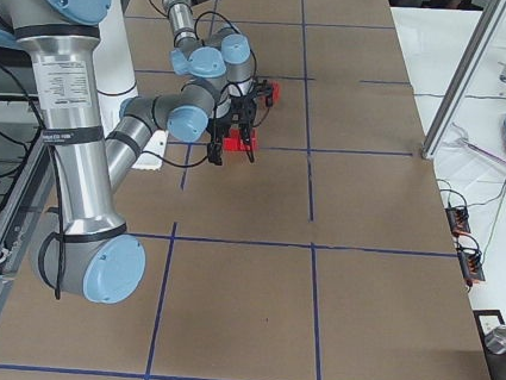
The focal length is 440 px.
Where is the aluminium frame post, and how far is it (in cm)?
(493, 18), 106.4 cm
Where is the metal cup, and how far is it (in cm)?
(500, 338), 108.9 cm
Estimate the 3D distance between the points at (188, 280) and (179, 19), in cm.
83.6
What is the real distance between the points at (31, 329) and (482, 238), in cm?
133.6
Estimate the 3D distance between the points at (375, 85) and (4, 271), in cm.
189.6
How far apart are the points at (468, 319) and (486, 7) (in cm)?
77.0
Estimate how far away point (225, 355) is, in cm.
105.3
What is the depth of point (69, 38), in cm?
59.5
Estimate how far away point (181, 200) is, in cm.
134.0
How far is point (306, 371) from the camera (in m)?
1.032
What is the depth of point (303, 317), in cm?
111.2
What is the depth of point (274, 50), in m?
1.802
